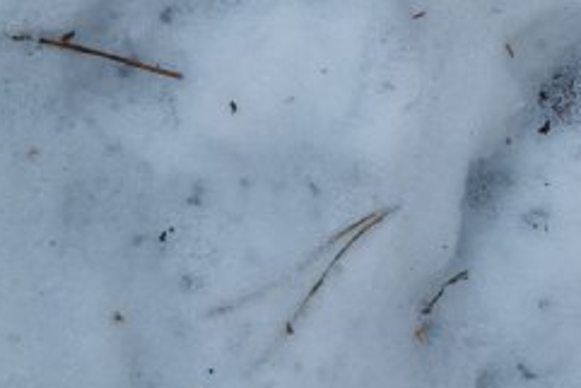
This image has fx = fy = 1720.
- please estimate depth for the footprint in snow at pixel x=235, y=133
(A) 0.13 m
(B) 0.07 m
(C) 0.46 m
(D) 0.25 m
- (C)
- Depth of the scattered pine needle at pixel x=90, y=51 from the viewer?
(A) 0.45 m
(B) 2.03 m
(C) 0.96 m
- (A)
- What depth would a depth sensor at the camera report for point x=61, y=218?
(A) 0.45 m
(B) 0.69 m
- (A)
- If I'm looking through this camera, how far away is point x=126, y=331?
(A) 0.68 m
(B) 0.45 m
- (B)
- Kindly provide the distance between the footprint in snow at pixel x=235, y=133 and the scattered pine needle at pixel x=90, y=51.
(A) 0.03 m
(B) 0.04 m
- (B)
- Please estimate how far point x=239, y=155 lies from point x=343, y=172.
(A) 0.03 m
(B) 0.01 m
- (A)
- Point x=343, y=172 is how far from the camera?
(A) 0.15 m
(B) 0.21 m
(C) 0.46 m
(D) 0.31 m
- (C)
